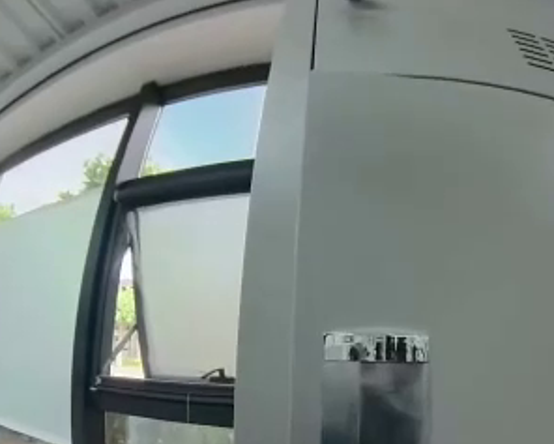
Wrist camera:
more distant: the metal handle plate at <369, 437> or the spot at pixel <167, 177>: The spot at pixel <167, 177>.
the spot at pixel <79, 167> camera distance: 155.2 centimeters.
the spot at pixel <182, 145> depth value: 139.9 centimeters.
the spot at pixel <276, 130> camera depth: 18.5 centimeters.
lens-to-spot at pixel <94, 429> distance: 80.9 centimeters.
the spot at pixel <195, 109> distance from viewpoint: 149.1 centimeters.
